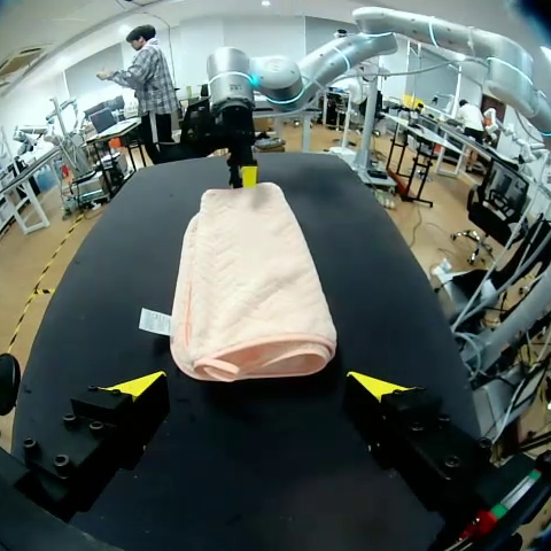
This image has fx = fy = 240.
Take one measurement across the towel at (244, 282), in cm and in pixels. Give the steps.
Real span ~ 19.6 cm
Endpoints: (175, 287), (319, 277)
Apparent span = sqrt((319 - 175)**2 + (287 - 277)**2) = 144 px
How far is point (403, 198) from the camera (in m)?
1.855
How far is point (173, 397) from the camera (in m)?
0.244
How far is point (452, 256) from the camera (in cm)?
139.5
